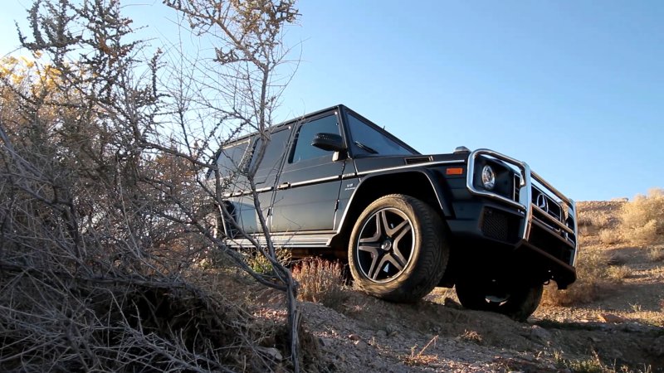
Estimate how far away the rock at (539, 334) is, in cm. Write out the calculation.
Edges: (530, 328), (551, 338)
True size: about 19.6 cm
Size in the image = sqrt((551 - 530)^2 + (338 - 328)^2) = 23 px
Focal length: about 500 px
Distance = focal length * true size / size in the image = 500 * 19.6 / 23 = 426.1 cm
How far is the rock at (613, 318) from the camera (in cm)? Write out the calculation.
Edges: (598, 317), (624, 319)
True size: about 31.0 cm
Size in the image = sqrt((624 - 598)^2 + (319 - 317)^2) = 26 px
Distance = focal length * true size / size in the image = 500 * 31.0 / 26 = 596.2 cm
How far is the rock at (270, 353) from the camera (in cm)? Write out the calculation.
Edges: (257, 346), (282, 360)
True size: about 13.2 cm
Size in the image = sqrt((282 - 257)^2 + (360 - 346)^2) = 29 px
Distance = focal length * true size / size in the image = 500 * 13.2 / 29 = 227.6 cm
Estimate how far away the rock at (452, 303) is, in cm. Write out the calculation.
Edges: (443, 301), (461, 306)
True size: about 20.7 cm
Size in the image = sqrt((461 - 443)^2 + (306 - 301)^2) = 19 px
Distance = focal length * true size / size in the image = 500 * 20.7 / 19 = 544.7 cm
